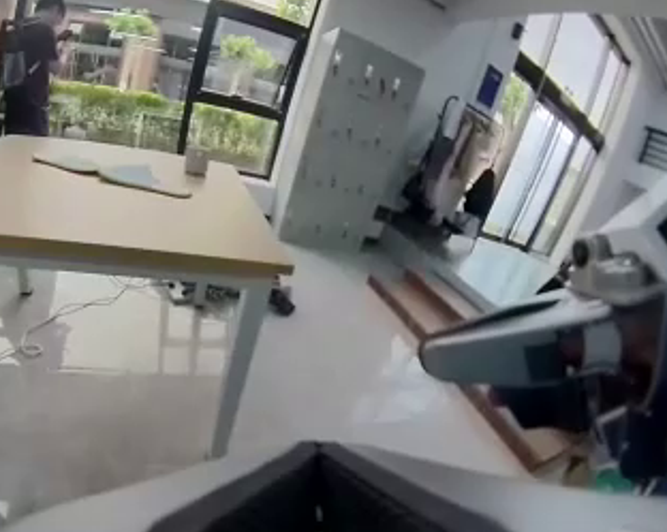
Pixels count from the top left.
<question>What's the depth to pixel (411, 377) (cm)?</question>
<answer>About 159.8 cm.</answer>
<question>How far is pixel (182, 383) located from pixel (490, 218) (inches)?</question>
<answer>I'd say 188.3 in.</answer>
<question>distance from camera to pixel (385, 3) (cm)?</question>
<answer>It's 247.2 cm away.</answer>
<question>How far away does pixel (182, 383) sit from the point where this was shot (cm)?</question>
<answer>107.5 cm.</answer>
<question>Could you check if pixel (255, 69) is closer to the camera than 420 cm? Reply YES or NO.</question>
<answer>YES</answer>
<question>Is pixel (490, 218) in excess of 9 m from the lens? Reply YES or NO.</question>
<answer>NO</answer>
